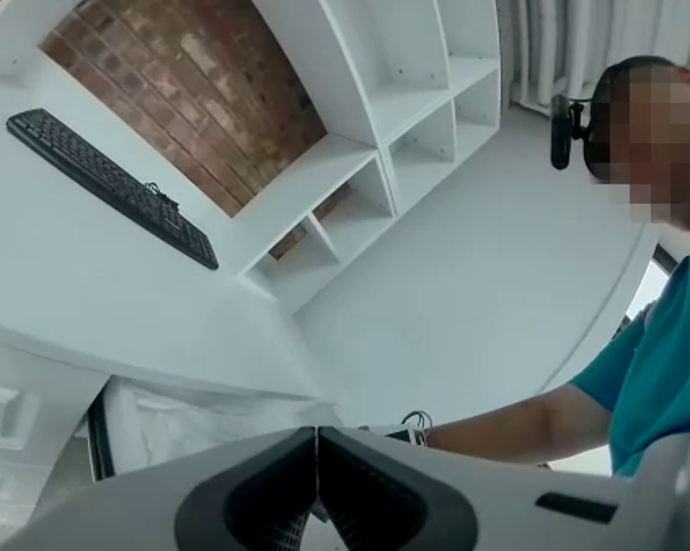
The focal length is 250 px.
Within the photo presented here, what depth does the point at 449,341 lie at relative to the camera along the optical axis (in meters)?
0.891

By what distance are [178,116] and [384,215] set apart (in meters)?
0.681

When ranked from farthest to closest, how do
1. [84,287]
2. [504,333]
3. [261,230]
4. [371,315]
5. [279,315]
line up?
[371,315], [504,333], [279,315], [261,230], [84,287]

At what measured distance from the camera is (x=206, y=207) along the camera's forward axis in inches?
25.38

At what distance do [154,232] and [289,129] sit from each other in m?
0.567

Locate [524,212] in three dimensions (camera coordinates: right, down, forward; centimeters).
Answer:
(82.5, -30.6, 103.0)

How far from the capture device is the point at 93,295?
6.87 inches

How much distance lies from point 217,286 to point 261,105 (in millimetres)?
551

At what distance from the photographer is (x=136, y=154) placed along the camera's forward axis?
0.441 m

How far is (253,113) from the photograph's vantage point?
0.632m

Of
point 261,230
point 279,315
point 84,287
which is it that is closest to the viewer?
point 84,287

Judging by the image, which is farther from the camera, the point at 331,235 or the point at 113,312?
the point at 331,235

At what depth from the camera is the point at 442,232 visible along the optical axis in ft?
3.676

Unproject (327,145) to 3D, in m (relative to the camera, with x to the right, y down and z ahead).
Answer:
(-0.046, -0.387, 0.703)

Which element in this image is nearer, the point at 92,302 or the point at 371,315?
the point at 92,302

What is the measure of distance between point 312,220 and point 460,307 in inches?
26.54

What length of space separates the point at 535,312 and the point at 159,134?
1343 millimetres

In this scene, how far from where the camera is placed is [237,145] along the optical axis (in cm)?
66.2

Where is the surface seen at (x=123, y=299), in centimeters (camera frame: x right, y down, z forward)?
(-24.7, 1.9, 21.1)

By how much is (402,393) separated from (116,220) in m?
0.962

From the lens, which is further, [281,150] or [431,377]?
[431,377]

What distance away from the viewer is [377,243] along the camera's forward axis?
1207mm

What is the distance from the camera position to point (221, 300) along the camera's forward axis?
0.428 meters
